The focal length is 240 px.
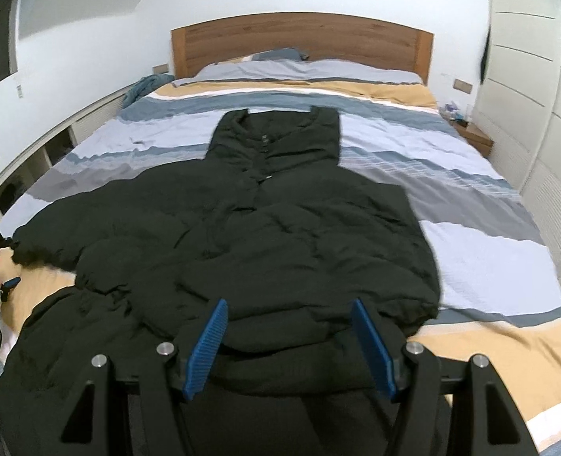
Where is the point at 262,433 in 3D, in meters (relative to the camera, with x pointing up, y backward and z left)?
(-0.146, -0.127, 0.015)

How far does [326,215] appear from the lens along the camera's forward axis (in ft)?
0.898

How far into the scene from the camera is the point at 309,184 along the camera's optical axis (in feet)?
1.251

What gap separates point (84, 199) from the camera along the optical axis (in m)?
0.389

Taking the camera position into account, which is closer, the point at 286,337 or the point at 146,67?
the point at 286,337

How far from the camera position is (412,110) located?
0.943 m

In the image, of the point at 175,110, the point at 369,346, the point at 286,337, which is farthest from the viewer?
the point at 175,110

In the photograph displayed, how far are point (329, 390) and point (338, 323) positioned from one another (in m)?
0.057

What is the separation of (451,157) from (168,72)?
6.719ft

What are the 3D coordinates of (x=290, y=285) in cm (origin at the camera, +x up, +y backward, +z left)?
(-4.4, -18.1, -0.7)

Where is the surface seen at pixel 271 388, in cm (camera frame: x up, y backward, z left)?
(-12.0, -15.4, 0.8)

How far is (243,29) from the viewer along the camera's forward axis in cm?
123.8

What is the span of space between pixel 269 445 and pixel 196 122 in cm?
87.5

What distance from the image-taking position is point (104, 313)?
0.200 metres

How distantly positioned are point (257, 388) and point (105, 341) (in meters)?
0.155

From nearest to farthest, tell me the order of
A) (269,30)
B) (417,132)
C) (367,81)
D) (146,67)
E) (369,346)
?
(369,346) → (417,132) → (367,81) → (269,30) → (146,67)

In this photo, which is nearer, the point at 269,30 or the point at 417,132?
the point at 417,132

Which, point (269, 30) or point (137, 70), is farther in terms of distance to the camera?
point (137, 70)

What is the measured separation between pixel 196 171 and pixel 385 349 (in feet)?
1.380

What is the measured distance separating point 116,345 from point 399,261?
11.54 inches

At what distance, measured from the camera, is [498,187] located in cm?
47.1

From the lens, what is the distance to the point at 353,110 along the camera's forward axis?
83.7 centimetres

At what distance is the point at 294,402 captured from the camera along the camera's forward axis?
0.494 feet
